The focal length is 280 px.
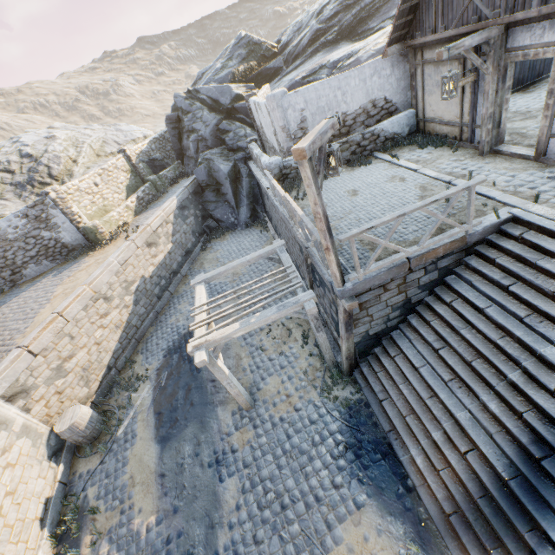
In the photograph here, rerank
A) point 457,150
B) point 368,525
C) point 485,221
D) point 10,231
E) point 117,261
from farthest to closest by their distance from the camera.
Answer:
point 10,231 > point 117,261 > point 457,150 > point 485,221 > point 368,525

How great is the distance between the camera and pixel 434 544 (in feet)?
16.4

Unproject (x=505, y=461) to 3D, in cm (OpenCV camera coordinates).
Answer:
(382, 309, 466)

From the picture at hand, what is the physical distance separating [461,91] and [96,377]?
15671 millimetres

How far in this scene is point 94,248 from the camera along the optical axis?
47.5 feet

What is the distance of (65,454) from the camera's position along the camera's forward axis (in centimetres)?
891

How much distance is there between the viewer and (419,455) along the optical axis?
18.8ft

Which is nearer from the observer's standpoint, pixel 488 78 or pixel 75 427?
pixel 488 78

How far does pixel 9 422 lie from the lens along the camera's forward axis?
7.93 m

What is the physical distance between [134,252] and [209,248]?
5079mm

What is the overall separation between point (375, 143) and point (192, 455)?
1238 cm

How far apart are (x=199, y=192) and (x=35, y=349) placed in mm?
12902

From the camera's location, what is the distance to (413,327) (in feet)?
22.7

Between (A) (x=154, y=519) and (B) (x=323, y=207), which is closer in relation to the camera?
(B) (x=323, y=207)

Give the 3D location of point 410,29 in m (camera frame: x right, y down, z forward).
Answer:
(4.16, -7.73, 8.66)

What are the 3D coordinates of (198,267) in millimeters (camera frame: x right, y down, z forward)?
(-4606, -579, 16109)

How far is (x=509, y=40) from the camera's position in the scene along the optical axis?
21.2 ft

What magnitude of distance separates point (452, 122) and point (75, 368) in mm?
15387

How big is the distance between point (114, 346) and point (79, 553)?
639 cm

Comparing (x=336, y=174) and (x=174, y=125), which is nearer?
(x=336, y=174)

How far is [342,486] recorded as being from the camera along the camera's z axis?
6062mm

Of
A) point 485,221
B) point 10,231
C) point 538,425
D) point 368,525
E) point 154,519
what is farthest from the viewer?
point 10,231

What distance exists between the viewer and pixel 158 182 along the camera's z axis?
18516 millimetres
